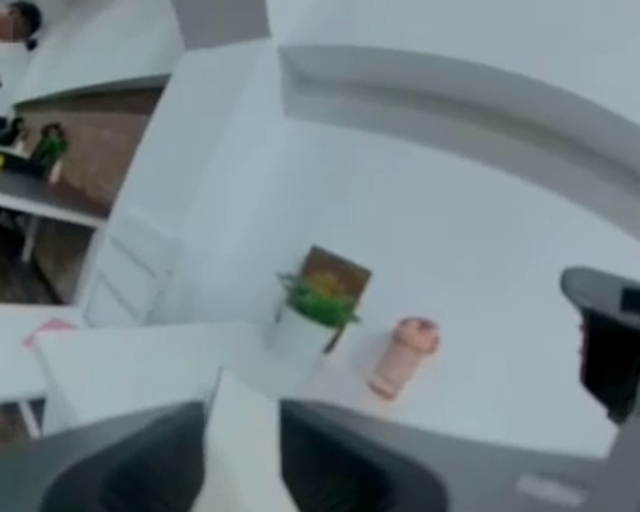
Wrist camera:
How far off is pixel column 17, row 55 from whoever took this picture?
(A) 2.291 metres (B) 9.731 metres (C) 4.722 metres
A
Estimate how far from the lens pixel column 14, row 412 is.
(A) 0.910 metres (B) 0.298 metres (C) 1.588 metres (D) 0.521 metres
D
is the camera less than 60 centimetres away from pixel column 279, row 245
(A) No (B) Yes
A
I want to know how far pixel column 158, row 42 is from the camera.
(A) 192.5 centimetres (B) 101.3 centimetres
B
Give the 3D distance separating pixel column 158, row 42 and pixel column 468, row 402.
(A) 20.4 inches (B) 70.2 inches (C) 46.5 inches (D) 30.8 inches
B
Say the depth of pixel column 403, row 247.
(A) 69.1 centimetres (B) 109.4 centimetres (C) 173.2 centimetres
A
